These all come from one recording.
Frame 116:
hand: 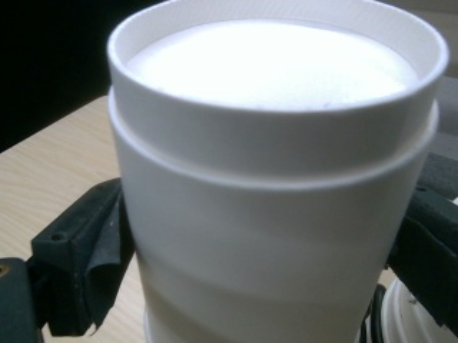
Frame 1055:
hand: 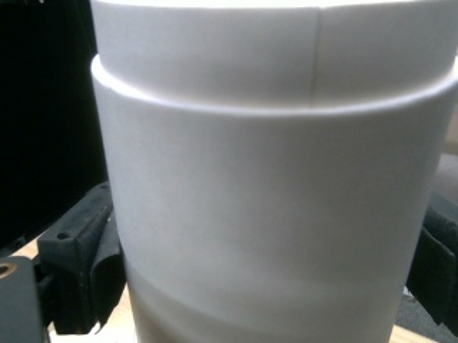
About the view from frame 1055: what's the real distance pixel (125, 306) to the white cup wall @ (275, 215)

Straight-line distance, pixel (125, 306) to the white cup wall @ (275, 215): 50.1 centimeters.

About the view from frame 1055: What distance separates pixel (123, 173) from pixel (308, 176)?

Going straight from pixel (123, 173) to pixel (308, 176) covers 3.2 centimeters.

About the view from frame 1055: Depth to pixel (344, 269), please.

Along the camera's viewing axis, pixel (344, 269) is 5.3 centimeters out.

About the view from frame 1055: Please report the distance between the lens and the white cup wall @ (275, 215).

The depth of the white cup wall @ (275, 215) is 4.6 centimeters.

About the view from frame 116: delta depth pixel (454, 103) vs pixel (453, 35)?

Measured from the camera, pixel (454, 103) sits behind pixel (453, 35) by 52.6 centimeters.

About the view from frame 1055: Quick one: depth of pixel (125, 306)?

Seen from the camera, pixel (125, 306) lies at a depth of 47.4 centimeters.

